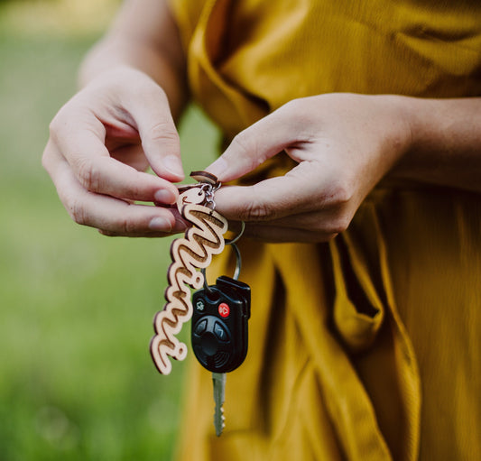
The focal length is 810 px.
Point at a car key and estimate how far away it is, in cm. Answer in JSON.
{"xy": [220, 332], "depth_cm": 49.3}
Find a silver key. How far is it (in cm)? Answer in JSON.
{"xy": [218, 401], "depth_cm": 50.7}
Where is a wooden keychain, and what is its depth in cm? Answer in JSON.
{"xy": [188, 265], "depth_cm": 47.1}
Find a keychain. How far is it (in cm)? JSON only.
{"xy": [208, 299], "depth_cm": 50.1}
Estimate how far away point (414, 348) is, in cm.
55.7
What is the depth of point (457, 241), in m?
0.55
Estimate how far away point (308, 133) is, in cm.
50.0
